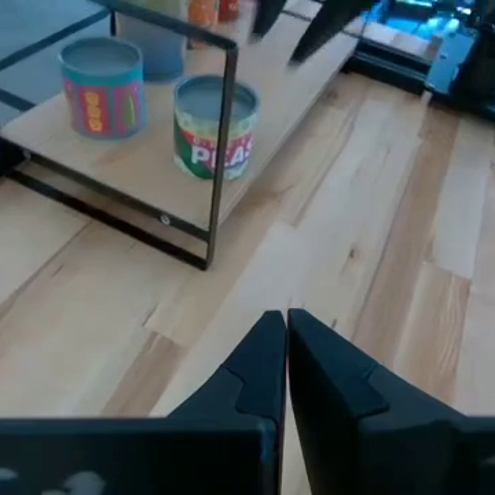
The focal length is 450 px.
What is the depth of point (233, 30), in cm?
53.4
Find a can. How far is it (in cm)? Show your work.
Location: (99, 61)
Endpoints: (99, 37), (106, 138)
Apparent size = sqrt((106 - 99)^2 + (138 - 37)^2) = 101 px
Actual size ≈ 8.2 cm
Depth = focal length * actual size / apparent size = 450 * 8.2 / 101 = 36.5 cm
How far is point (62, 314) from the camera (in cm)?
31.1
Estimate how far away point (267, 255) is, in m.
0.373
